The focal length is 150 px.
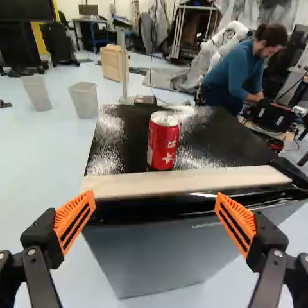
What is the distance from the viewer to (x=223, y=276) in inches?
32.83

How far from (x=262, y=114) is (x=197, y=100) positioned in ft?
3.18

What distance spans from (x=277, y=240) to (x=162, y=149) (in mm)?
208

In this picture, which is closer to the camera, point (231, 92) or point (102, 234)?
point (102, 234)

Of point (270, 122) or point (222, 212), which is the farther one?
point (270, 122)

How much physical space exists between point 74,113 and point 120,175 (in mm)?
2234

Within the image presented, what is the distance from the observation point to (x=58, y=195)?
3.784ft

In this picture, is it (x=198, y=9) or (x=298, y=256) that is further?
(x=198, y=9)

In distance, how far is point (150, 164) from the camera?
32.5 centimetres

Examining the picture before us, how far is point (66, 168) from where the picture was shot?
1374 millimetres

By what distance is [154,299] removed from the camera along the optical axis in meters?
0.73

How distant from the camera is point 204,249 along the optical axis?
39.9 cm

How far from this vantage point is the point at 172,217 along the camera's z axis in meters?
0.27

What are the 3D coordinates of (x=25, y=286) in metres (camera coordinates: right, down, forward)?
(-0.654, 0.676, 0.723)

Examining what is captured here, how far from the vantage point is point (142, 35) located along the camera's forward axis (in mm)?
6245

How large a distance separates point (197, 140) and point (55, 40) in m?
4.73

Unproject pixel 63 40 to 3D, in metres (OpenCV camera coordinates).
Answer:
(-2.127, -2.680, 3.665)
